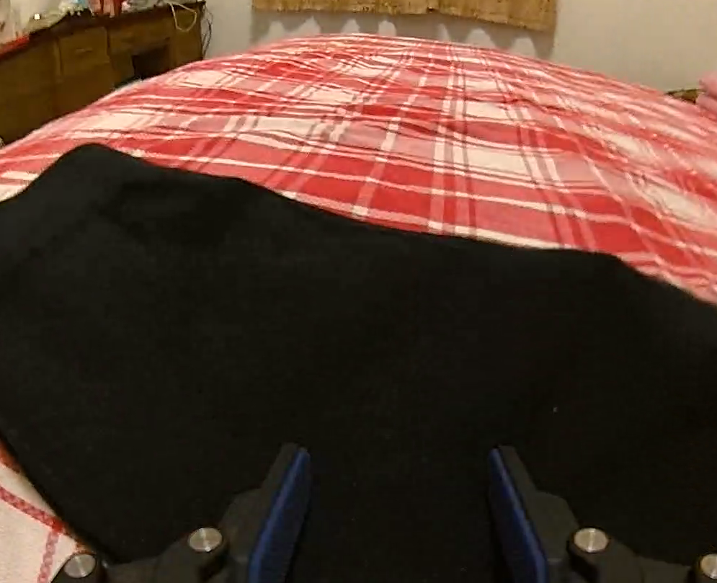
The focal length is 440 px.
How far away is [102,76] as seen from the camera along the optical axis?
1.409 m

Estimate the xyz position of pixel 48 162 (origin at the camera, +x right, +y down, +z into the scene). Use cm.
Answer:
(-22.1, -9.8, 24.8)

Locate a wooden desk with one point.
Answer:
(86, 61)

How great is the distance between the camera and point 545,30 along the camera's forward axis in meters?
1.739

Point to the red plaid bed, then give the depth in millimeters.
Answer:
(482, 140), 332 millimeters

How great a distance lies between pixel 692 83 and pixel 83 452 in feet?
8.737

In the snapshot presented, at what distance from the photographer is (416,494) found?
0.098 m

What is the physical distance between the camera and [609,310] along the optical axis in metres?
0.141

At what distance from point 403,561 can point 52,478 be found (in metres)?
0.096

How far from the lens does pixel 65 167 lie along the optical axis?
0.531ft

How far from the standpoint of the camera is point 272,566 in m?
0.070

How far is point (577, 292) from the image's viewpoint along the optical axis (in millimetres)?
148

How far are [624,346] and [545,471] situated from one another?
0.190 feet

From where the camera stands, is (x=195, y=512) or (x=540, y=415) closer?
(x=195, y=512)

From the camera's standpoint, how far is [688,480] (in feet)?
0.310

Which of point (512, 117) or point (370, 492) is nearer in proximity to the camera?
point (370, 492)

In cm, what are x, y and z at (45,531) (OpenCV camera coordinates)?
(-9.0, 6.2, 8.6)

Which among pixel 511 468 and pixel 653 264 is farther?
pixel 653 264

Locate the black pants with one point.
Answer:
(352, 349)

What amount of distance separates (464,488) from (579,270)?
0.100 meters
